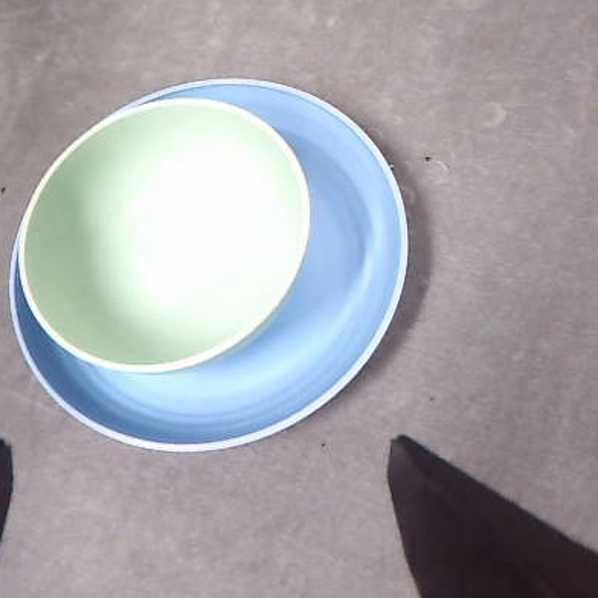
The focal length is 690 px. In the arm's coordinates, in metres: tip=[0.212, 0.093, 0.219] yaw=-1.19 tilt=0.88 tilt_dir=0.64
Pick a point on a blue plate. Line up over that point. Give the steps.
Blue plate: pixel (255, 389)
Spot straight below the gripper: (335, 568)
Gap right in the image ≈ -0.029 m
Gap up in the image ≈ 0.078 m
Image right, in the arm's axes = (cos(yaw), sin(yaw)) = (cos(-1.19), sin(-1.19)) = (0.372, -0.928)
Image up, in the arm's axes = (-sin(yaw), cos(yaw)) = (0.928, 0.372)
Move = gap right × image right + gap up × image up = -0.029 × (0.372, -0.928) + 0.078 × (0.928, 0.372) = (0.062, 0.056) m
New position = tip + move = (0.212, 0.093) + (0.062, 0.056) = (0.274, 0.149) m
Length of the move = √(0.062² + 0.056²) = 0.084 m
Already lined up (within 0.02 m)? 0.084 ≥ 0.02, so no
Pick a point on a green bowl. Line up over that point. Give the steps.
Green bowl: pixel (163, 237)
Spot straight below the gripper: (335, 568)
Gap right in the image ≈ -0.076 m
Gap up in the image ≈ 0.168 m
Image right, in the arm's axes = (cos(yaw), sin(yaw)) = (cos(-1.19), sin(-1.19)) = (0.372, -0.928)
Image up, in the arm's axes = (-sin(yaw), cos(yaw)) = (0.928, 0.372)
Move = gap right × image right + gap up × image up = -0.076 × (0.372, -0.928) + 0.168 × (0.928, 0.372) = (0.128, 0.133) m
New position = tip + move = (0.212, 0.093) + (0.128, 0.133) = (0.340, 0.226) m
Length of the move = √(0.128² + 0.133²) = 0.185 m
Already lined up (within 0.02 m)? 0.185 ≥ 0.02, so no
